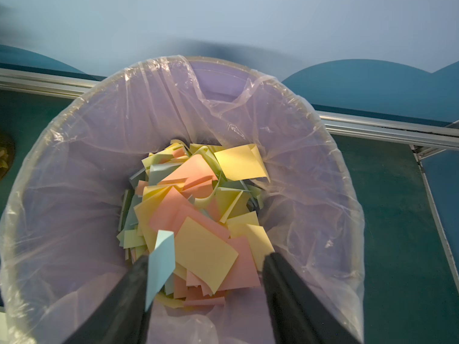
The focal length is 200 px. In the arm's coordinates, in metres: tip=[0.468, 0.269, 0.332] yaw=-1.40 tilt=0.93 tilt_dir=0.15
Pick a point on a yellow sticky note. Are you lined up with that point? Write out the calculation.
Yellow sticky note: pixel (204, 254)
Where the gripper would land if it went straight down: (202, 267)
Error right in the image ~ 0.003 m
Error up in the image ~ 0.014 m
Image right, in the arm's axes = (cos(yaw), sin(yaw)) = (cos(-1.40), sin(-1.40)) = (0.170, -0.985)
Image up, in the arm's axes = (-sin(yaw), cos(yaw)) = (0.985, 0.170)
Move = error right * image right + error up * image up = 0.003 * (0.170, -0.985) + 0.014 * (0.985, 0.170) = (0.014, -0.001) m
Goal = tip + move = (0.468, 0.269) + (0.014, -0.001) = (0.482, 0.268) m
Length of the move = sqrt(0.014**2 + (-0.001)**2) = 0.014 m
Lined up (within 0.02 m)? 0.014 < 0.02, so yes
